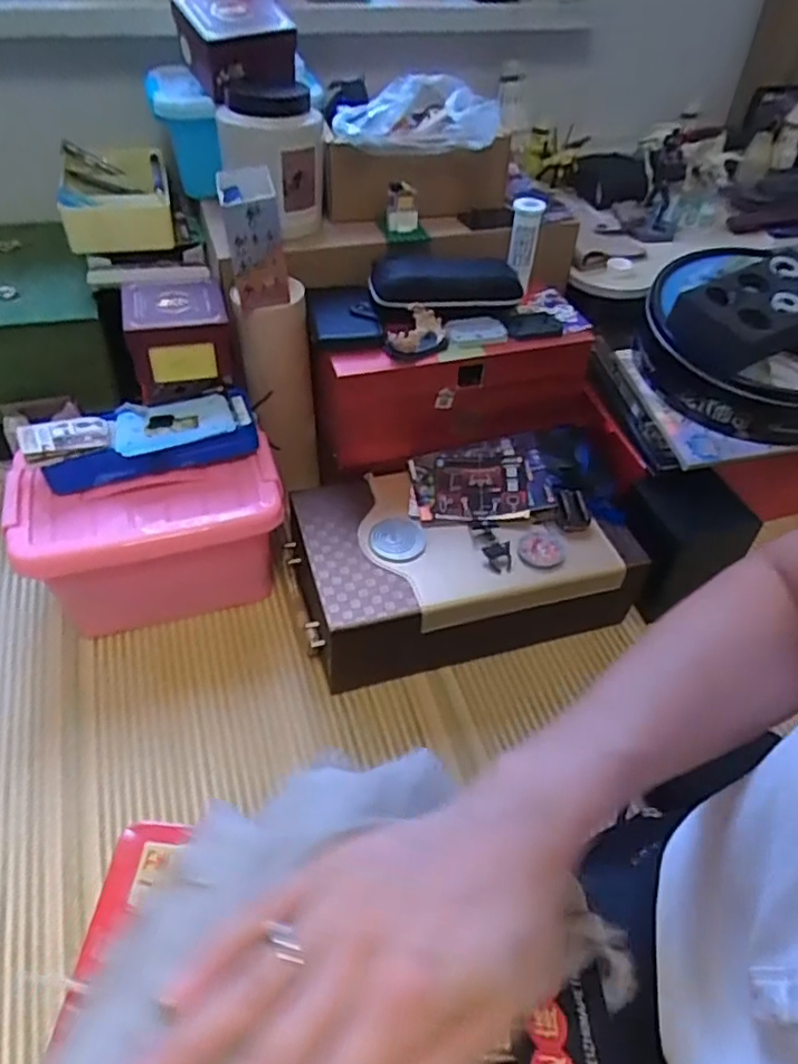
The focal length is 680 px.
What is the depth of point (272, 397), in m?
0.760
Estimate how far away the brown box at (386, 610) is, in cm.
76.6
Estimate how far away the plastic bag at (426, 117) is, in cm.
74.8
